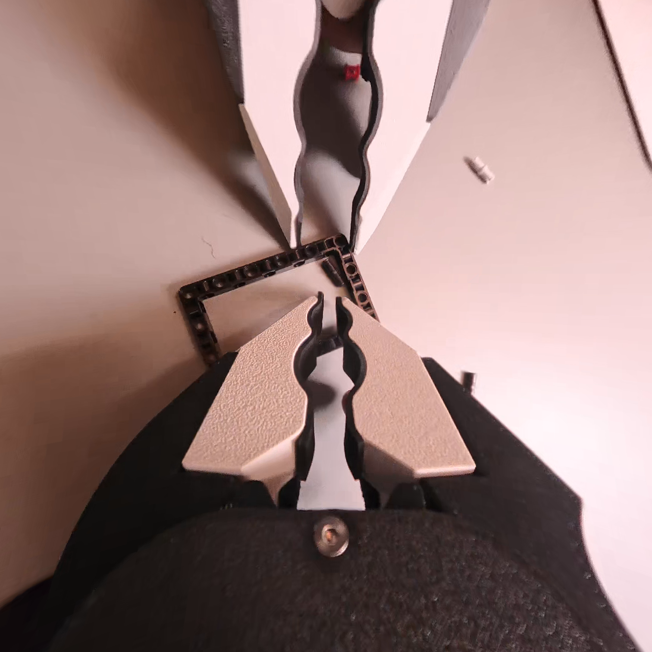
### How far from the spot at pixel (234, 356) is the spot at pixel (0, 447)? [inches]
Best guess: 5.3 inches.

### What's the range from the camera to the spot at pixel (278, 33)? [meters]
Its depth is about 0.101 meters.

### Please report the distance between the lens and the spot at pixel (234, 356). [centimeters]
The spot at pixel (234, 356) sits about 9.5 centimeters away.

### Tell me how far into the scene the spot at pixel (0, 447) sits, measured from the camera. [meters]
I'd estimate 0.139 meters.

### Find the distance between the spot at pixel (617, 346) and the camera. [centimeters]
18.0 centimeters.

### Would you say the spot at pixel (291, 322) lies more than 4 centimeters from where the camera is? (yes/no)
yes

